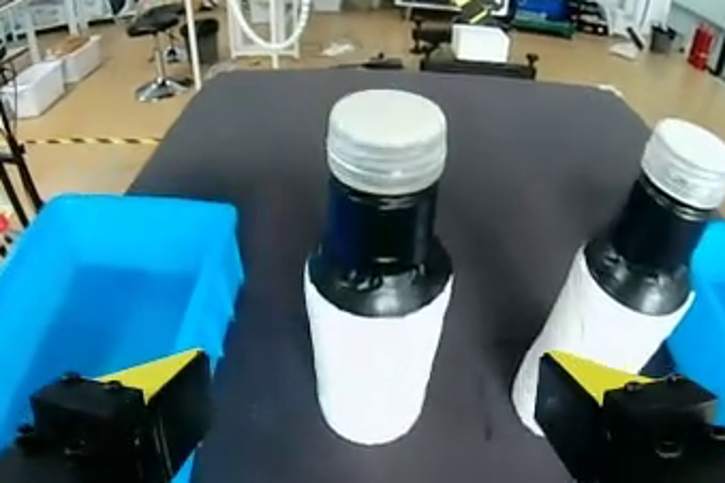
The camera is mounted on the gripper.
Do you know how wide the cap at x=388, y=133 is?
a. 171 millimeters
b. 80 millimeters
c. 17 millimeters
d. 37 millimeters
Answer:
d
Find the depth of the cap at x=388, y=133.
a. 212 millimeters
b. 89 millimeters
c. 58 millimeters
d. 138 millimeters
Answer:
d
